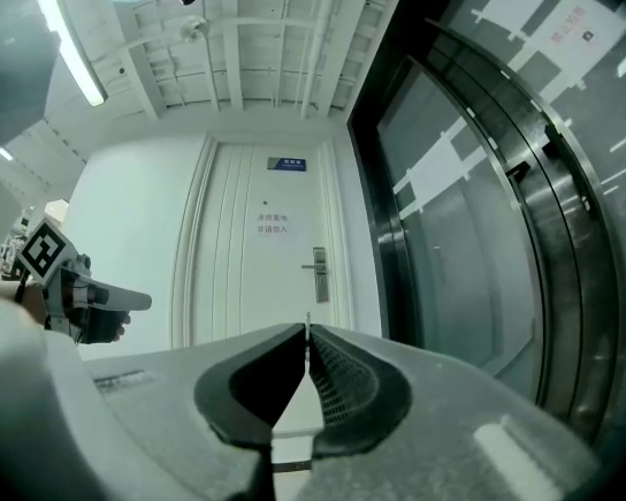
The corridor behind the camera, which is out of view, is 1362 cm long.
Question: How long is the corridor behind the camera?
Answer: The corridor behind the camera is 1362 cm long.

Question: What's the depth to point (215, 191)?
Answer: The camera is 102.4 centimeters from point (215, 191).

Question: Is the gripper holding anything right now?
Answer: No, its jaws look closed with nothing held between them.

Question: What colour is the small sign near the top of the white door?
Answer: Mostly dark blue

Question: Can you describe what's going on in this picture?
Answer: A wide-angle view looks past a gripper's dark-tipped jaws toward a closed white door with a small sign and a paper notice on it. To the right are dark-framed glass doors with papers stuck on them, and on the left is another gripper-like device with a black-and-white square marker. Pipes and beams run across the white ceiling, and there is a bright tube light at the upper left.

